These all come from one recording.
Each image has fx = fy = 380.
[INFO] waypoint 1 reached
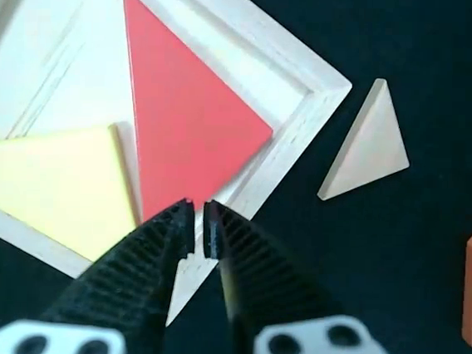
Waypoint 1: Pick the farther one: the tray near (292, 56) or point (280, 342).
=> tray near (292, 56)
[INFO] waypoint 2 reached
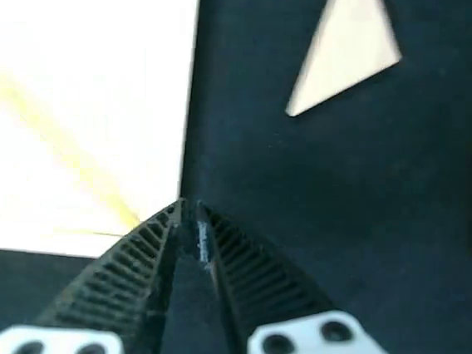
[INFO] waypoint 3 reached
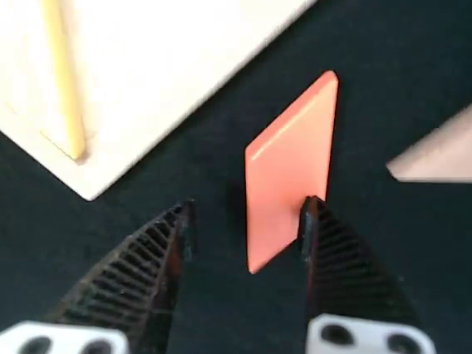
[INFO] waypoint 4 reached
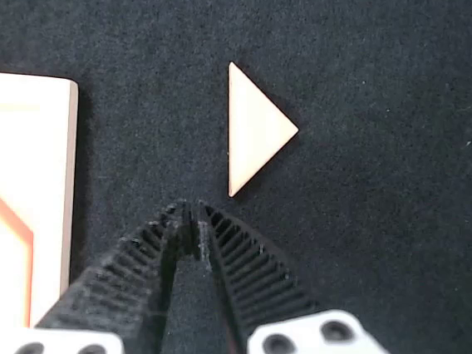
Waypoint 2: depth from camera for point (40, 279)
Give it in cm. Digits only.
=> 16
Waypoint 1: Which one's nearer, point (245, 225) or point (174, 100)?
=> point (245, 225)
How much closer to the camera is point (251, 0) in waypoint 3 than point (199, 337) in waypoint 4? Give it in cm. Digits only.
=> 5
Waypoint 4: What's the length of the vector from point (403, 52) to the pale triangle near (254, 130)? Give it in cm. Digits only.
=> 7
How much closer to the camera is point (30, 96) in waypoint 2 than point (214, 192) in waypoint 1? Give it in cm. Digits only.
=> 3
